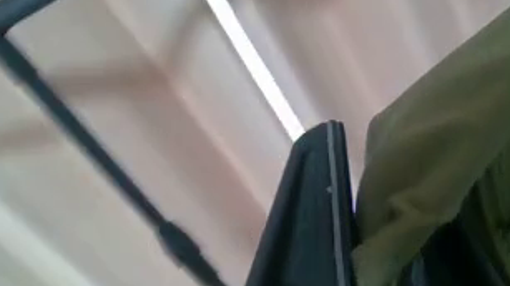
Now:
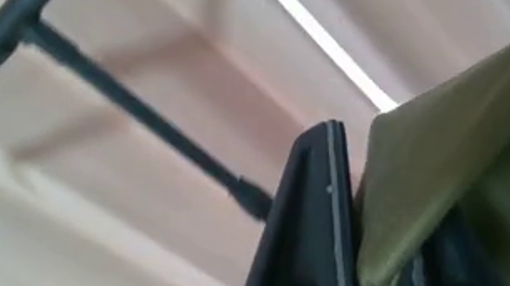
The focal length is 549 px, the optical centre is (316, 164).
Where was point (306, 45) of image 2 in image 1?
[260, 101]
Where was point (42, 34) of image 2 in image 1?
[3, 48]
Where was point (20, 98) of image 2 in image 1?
out of view
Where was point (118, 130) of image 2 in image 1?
[52, 145]
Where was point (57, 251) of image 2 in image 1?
out of view
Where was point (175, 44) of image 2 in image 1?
[132, 74]
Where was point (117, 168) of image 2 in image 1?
[46, 183]
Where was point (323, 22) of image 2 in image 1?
[279, 84]
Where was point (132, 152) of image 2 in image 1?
[65, 169]
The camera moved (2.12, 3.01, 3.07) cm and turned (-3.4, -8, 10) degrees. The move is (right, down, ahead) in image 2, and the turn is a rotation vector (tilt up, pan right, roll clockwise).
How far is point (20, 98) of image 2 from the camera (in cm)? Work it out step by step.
In image 1: out of view, so can't triangulate
Depth by eye ≈ 68.7 cm
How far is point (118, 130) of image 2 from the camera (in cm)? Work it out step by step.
In image 1: (52, 145)
Lens distortion: small
Without the rotation = (52, 145) rotated by (3.4, 8, -10) degrees = (138, 152)
Parallax in y = 152 − 130 = 22 px
Pixels from centre = 152 − 164 = -12 px
Depth = (focal length × move down − pixels from centre × move ahead) / parallax = (549 × 3.01 − (-12) × 3.07) / 22 = (1652.49 − (-36.84)) / 22 = 1689.33 / 22 = 76.8 cm
